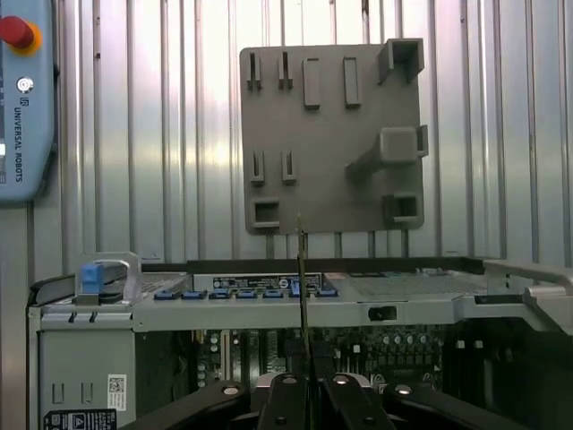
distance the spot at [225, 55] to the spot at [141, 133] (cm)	13.4
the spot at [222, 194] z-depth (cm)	41.1
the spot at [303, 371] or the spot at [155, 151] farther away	spot at [155, 151]
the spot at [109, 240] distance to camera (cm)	40.7
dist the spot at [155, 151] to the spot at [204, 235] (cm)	11.2
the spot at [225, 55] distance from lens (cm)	41.6
